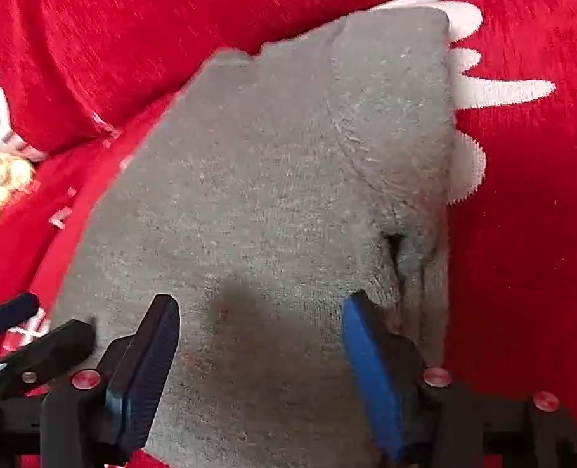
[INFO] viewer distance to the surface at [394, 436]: 7 centimeters.
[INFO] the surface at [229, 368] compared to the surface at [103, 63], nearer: The surface at [229, 368].
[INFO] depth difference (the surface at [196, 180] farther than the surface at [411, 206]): 6 centimeters.
